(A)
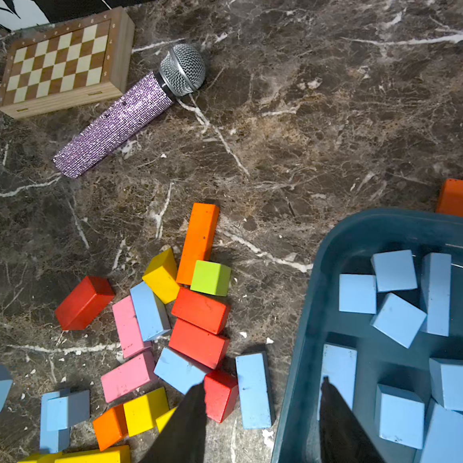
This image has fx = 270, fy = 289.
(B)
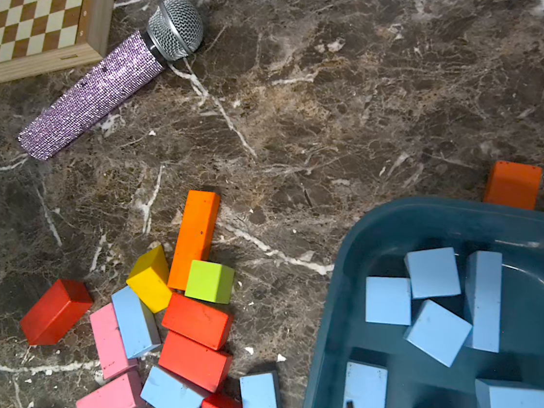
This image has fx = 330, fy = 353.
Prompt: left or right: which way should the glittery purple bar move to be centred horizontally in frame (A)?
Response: right

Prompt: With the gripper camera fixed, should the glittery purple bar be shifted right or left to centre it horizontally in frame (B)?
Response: right

